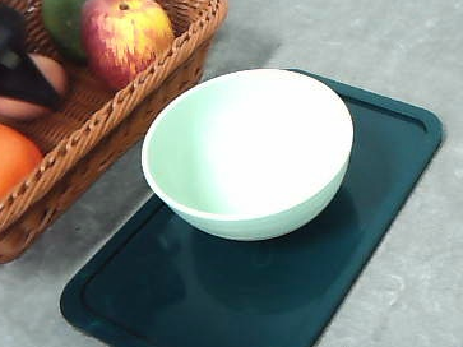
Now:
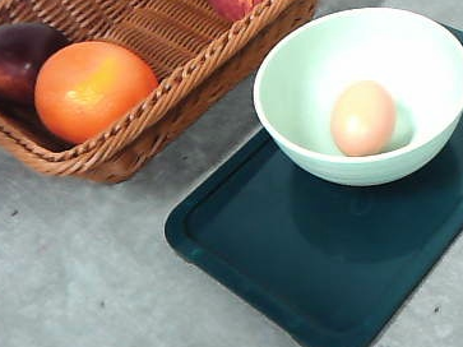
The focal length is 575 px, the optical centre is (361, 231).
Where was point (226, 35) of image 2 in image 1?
[110, 104]
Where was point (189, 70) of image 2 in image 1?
[73, 142]
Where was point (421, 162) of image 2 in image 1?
[315, 211]
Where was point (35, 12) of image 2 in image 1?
out of view
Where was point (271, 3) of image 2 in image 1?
[154, 70]
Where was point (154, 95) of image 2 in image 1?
[38, 170]
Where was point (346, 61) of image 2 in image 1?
[234, 121]
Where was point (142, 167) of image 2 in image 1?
[32, 243]
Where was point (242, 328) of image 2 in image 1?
out of view
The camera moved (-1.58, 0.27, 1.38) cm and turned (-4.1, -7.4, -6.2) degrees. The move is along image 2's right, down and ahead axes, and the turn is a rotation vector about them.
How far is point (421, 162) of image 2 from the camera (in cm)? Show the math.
In image 1: (315, 211)
Lens distortion: small
Corrected for the turn = (315, 211) rotated by (4.1, 7.4, 6.2) degrees = (394, 169)
Shift in x = 394 - 421 = -27 px
Pixels from centre = 394 - 361 = 33 px
Depth = (focal length * move right - pixels from centre * move ahead) / shift = (575 * (-1.58) - 33 * 1.38) / (-27) = (-908.5 - 45.54) / (-27) = -954.04 / (-27) = 35.3 cm
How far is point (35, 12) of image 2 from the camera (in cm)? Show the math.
In image 1: out of view, so can't triangulate
Depth ~ 44.3 cm
